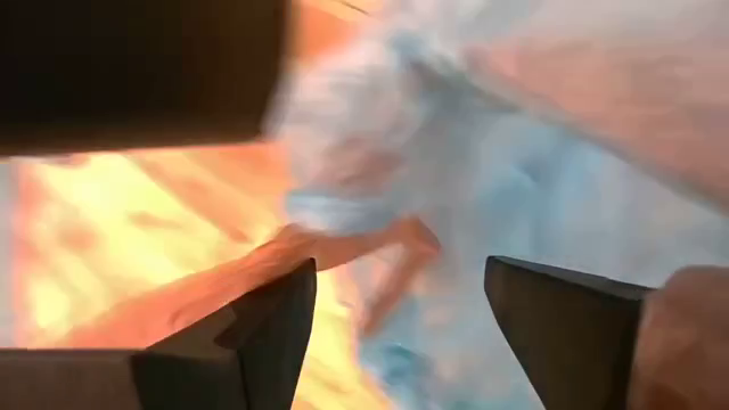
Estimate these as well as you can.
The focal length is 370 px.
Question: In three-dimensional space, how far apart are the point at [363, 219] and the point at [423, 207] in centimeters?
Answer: Straight line: 4.7cm.

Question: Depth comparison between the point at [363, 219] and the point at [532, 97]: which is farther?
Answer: The more distant is the point at [363, 219].

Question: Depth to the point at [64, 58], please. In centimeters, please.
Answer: I'd estimate 15.9cm.

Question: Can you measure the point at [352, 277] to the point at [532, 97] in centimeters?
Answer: Just about 19.0cm.

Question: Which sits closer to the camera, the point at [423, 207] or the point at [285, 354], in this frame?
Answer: Looks like the point at [285, 354].

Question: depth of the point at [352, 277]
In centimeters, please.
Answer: That's 30.9cm.

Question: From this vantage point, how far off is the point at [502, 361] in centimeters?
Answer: The point at [502, 361] sits about 26.9cm away.

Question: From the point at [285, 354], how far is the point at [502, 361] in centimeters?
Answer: That's roughly 23.8cm.

